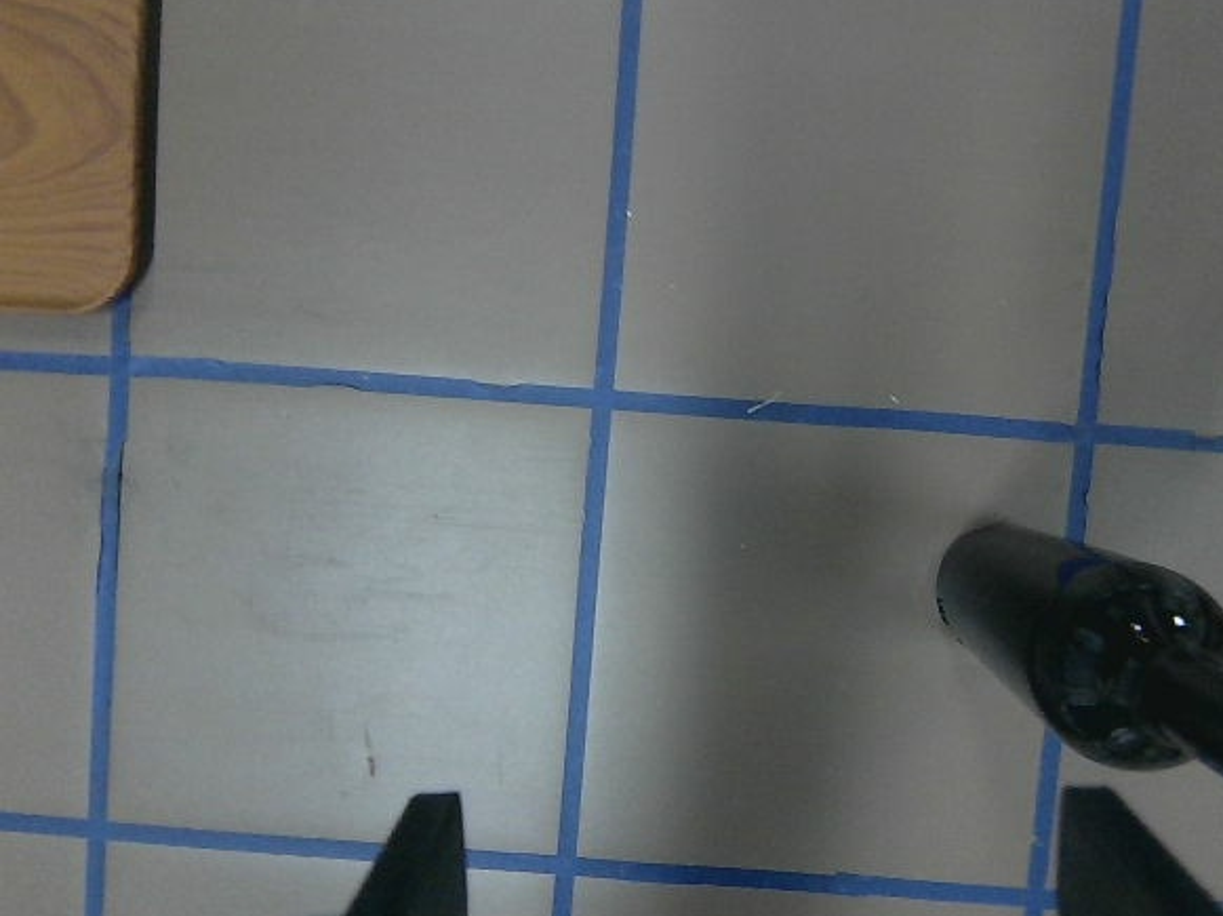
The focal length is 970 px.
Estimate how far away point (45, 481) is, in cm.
48.8
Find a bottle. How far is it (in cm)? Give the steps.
Pixel: (1106, 639)
Endpoints: (1119, 765), (1179, 574)
Size in pixels = sqrt((1179 - 1119)**2 + (765 - 574)**2) = 200 px
True size ~ 6.8 cm
Depth = focal length * true size / size in pixels = 970 * 6.8 / 200 = 33.0 cm
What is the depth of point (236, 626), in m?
0.493
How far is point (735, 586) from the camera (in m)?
0.491
